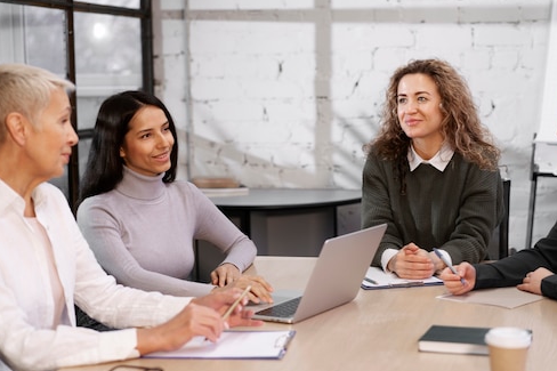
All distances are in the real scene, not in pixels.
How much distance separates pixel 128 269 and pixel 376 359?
0.89m

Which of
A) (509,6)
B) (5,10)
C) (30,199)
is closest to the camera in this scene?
(30,199)

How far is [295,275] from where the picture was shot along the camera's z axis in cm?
255

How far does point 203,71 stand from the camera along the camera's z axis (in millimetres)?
4679

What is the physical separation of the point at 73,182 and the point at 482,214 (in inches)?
74.6

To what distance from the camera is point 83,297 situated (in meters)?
2.15

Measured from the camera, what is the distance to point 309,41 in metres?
4.53

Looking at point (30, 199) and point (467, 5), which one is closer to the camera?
point (30, 199)

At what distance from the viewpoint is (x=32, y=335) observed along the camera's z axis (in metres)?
1.76

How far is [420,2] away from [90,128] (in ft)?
5.39

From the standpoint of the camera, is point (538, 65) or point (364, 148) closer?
point (364, 148)

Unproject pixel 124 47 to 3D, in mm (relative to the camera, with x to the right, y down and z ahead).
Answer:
(-745, -671, 4538)

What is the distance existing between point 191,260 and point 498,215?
1.05 meters

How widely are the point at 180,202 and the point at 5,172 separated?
34.3 inches

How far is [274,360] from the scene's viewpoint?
5.81ft

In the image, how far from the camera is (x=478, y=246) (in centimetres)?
281

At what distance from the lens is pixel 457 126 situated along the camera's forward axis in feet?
9.80

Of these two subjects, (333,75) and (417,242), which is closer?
(417,242)

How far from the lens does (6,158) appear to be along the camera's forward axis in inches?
75.8

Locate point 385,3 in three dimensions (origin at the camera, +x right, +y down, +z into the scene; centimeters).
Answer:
(51, -87, 442)

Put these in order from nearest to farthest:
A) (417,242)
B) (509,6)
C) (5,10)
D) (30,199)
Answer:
(30,199) < (417,242) < (5,10) < (509,6)

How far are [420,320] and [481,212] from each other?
91cm

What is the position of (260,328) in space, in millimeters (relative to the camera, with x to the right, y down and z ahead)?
(-38, 308, 2005)
